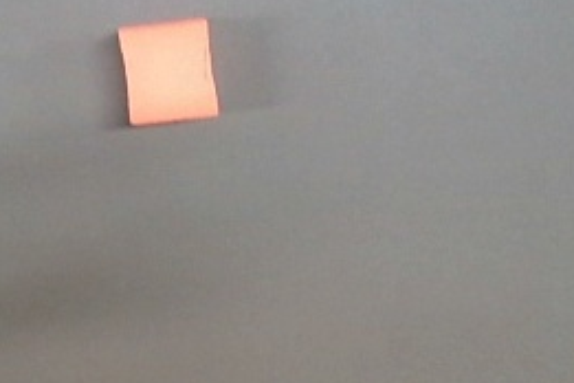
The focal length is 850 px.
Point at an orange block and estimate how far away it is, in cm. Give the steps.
Position in the image: (168, 51)
Edges: (162, 23), (175, 122)
Apparent size = sqrt((175 - 162)^2 + (122 - 23)^2) = 100 px
Real size ≈ 6.6 cm
Distance from the camera = focal length * real size / apparent size = 850 * 6.6 / 100 = 56.1 cm
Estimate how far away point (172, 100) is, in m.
0.579
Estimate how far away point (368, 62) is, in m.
0.612
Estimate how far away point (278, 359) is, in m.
0.664
